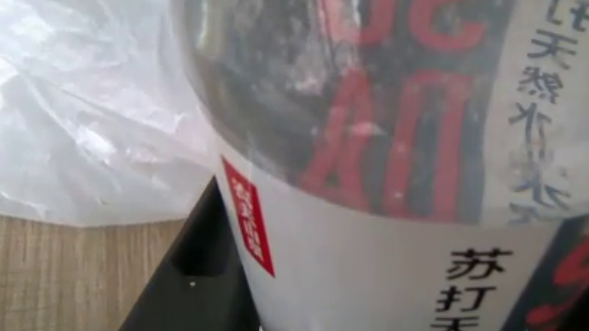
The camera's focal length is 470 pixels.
depth order point x=207, y=266 vs point x=117, y=126 - farther: Point x=117, y=126
measured depth of point x=158, y=239: 23.5 cm
depth at point x=55, y=229: 21.8 cm
lens-to-point x=99, y=153 distance: 18.8 cm
nearer of point x=146, y=320 and point x=26, y=83: Point x=146, y=320
